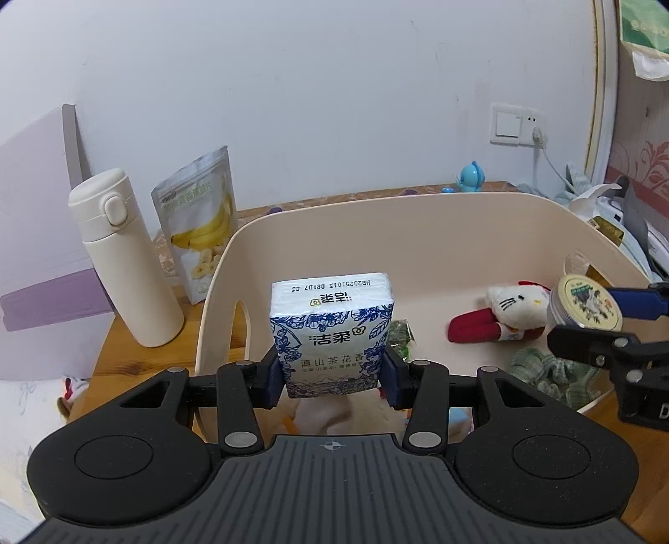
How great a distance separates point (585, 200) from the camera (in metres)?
0.279

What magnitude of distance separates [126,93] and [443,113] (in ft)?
1.882

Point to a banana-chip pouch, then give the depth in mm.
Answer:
(200, 221), 315 mm

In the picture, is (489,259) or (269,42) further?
(269,42)

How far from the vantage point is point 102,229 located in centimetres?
20.6

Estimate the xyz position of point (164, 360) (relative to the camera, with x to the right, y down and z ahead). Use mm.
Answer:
(-173, 88, 280)

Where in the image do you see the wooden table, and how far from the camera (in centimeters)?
[125,355], 28.4 centimeters

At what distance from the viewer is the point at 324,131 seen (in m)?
0.497

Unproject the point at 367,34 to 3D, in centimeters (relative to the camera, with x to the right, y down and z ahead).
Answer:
(5.8, -40.1, 40.6)

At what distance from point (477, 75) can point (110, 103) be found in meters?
0.678

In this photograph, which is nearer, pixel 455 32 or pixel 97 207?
pixel 97 207

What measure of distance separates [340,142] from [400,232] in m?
0.314

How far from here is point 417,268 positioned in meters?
0.292

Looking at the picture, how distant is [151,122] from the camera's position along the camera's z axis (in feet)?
1.359

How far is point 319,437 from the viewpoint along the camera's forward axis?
6.3 centimetres

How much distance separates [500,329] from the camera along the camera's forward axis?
0.249 m

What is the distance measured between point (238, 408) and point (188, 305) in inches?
12.26

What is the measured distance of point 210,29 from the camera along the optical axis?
0.351 m

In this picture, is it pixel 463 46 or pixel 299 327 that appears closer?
pixel 299 327

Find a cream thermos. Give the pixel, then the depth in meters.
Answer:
(121, 259), 0.229 meters

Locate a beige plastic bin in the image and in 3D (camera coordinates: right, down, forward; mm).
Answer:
[376,221], at (37, -45, 262)

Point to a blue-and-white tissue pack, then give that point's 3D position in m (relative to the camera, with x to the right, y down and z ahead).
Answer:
(333, 331), at (0.000, 0.020, 0.113)
